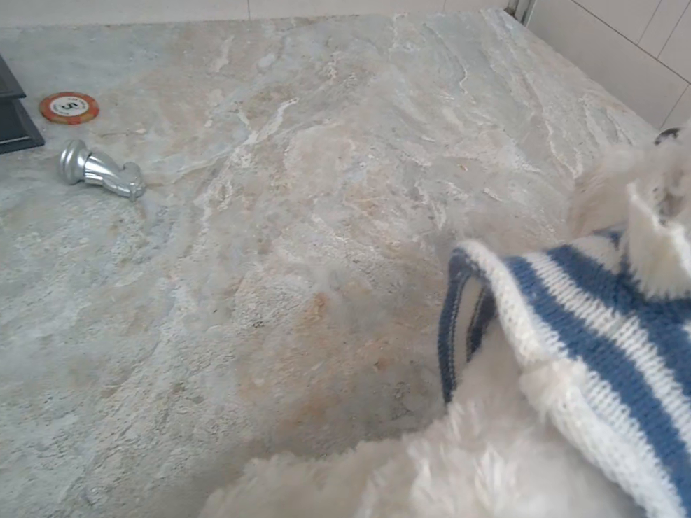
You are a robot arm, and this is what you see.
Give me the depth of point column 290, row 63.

54.9 centimetres.

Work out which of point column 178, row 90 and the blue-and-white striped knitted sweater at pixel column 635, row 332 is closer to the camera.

The blue-and-white striped knitted sweater at pixel column 635, row 332.

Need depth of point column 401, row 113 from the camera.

52.1 centimetres.

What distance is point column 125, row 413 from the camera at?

27.5 centimetres.

